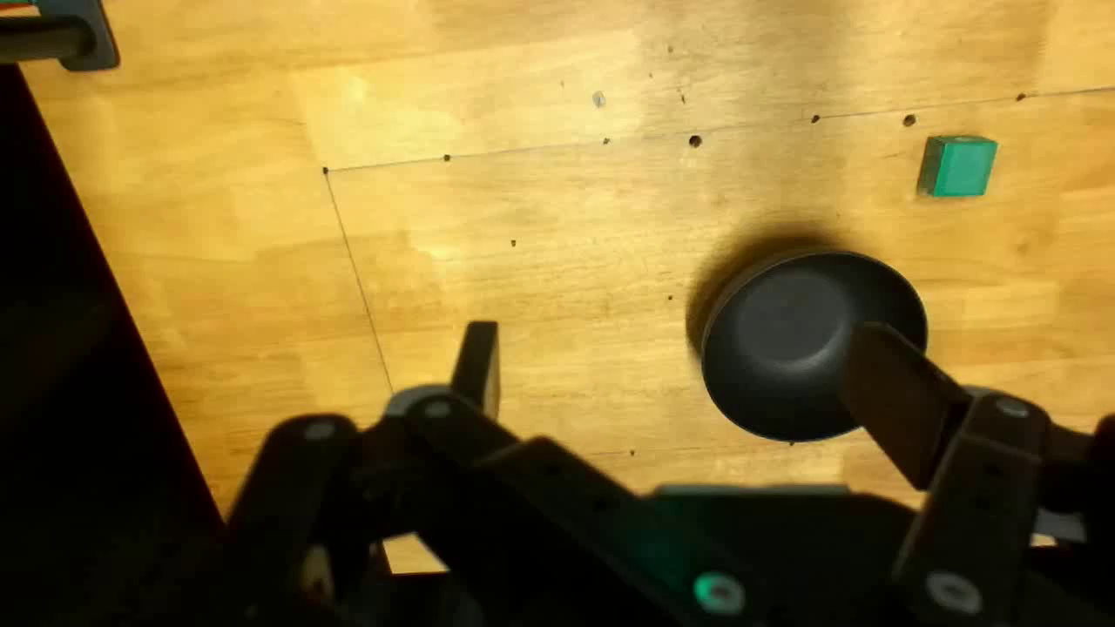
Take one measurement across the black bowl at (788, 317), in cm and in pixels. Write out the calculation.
Physical span: about 16.6 cm
Opposite edges: (733, 423), (877, 260)
Span in pixels = sqrt((877 - 733)^2 + (423 - 260)^2) = 217 px
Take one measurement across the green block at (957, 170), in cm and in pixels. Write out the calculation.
Physical span: about 4.5 cm
Opposite edges: (957, 135), (957, 197)
Span in pixels = 197 - 135 = 62 px
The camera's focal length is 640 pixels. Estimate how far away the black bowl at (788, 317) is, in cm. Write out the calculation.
Depth = focal length * physical span / span in pixels = 640 * 16.6 / 217 = 49.0 cm
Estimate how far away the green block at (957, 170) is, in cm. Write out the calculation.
Depth = focal length * physical span / span in pixels = 640 * 4.5 / 62 = 46.5 cm
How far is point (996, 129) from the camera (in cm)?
47.5
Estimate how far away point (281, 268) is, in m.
0.557
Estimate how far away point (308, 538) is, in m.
0.083
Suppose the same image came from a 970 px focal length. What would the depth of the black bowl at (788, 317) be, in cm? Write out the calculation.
Depth = focal length * physical span / span in pixels = 970 * 16.6 / 217 = 74.2 cm
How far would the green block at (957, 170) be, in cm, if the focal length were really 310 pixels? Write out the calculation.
Depth = focal length * physical span / span in pixels = 310 * 4.5 / 62 = 22.5 cm
